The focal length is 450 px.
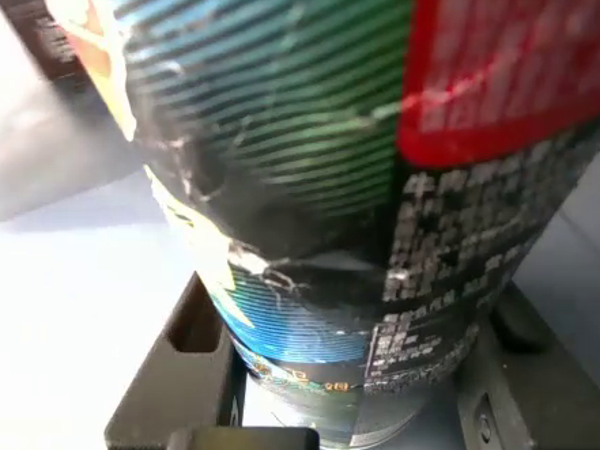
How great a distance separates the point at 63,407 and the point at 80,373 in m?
0.01

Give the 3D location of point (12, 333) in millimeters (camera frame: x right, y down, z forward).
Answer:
(-137, 52, 214)

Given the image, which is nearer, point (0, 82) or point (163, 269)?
point (163, 269)

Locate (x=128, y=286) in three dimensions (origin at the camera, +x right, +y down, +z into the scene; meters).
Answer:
(-0.085, 0.030, 0.222)

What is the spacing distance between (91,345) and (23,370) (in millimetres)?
31

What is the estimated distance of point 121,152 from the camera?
0.27 metres

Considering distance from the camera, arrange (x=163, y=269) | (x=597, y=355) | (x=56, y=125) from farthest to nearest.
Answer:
(x=56, y=125) > (x=163, y=269) > (x=597, y=355)

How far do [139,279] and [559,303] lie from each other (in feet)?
0.66

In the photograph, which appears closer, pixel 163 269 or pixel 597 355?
pixel 597 355

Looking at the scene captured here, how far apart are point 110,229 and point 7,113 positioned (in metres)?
0.13

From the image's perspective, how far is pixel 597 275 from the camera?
0.637 ft

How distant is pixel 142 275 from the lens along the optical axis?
0.737 ft

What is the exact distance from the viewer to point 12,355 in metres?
0.21

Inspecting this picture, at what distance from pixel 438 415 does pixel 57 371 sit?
0.17 metres

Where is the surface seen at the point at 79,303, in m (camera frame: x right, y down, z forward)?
(-0.107, 0.039, 0.219)

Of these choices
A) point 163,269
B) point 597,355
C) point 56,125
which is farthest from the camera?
point 56,125

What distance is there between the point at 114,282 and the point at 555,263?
0.703 ft

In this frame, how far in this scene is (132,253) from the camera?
9.11 inches

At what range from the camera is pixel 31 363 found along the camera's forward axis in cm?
20.5

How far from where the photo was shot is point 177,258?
228 millimetres

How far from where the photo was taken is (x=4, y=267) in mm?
233

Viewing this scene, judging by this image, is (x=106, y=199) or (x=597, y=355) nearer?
(x=597, y=355)

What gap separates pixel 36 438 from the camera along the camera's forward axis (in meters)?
0.19
